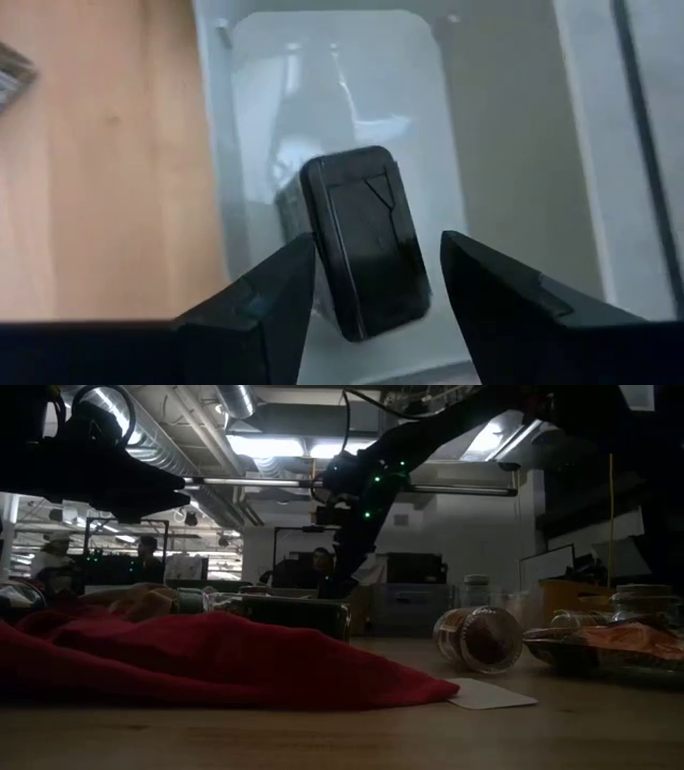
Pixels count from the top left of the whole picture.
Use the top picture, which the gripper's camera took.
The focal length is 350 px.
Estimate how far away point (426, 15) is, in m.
0.211
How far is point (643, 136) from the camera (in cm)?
23.9
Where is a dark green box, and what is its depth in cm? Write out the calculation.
Pixel: (363, 240)
Edge pixels: (328, 154), (377, 335)
Size in the image = sqrt((377 - 328)^2 + (335 - 154)^2) = 188 px
Actual size ≈ 5.7 cm
Distance from the camera = focal length * actual size / size in the image = 350 * 5.7 / 188 = 10.6 cm
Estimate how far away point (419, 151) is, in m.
0.204
